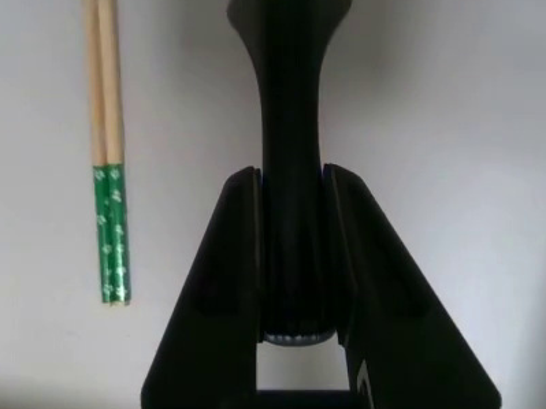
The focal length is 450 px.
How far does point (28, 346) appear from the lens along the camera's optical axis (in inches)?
10.02

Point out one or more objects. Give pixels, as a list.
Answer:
- black utensil [289,29]

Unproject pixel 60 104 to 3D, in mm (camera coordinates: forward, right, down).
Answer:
(214, -105, -49)

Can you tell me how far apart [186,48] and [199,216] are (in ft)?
0.270

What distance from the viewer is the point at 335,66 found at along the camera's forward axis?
7.95 inches

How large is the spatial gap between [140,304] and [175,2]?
0.514 feet

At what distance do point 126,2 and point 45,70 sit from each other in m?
0.052

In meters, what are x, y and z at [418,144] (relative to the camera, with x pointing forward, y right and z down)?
(0.209, 0.068, -0.028)

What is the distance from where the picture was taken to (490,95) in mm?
201

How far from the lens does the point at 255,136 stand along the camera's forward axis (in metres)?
0.212

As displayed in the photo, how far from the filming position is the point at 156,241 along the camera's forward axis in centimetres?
23.3

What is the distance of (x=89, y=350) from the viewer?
0.839 feet

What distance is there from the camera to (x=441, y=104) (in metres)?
0.203

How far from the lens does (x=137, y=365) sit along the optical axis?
0.255 meters

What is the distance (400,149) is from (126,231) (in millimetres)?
143
